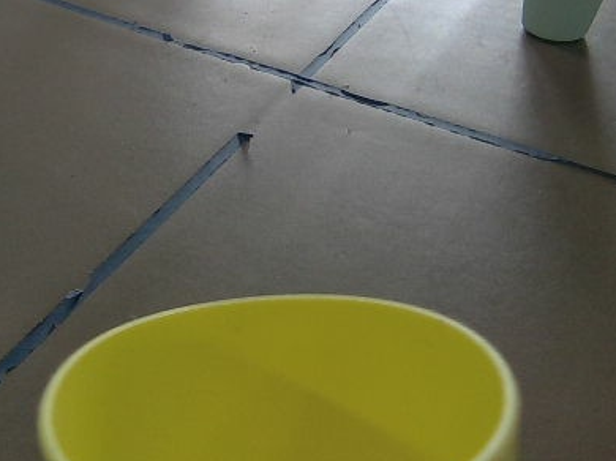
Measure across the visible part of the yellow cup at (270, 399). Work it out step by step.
True span ~ 8.2 cm
Opposite edges: (41, 399), (517, 399)
Span in pixels = 517 - 41 = 476 px
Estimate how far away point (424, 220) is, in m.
0.47
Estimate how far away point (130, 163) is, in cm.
51.4
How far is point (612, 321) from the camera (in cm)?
39.9
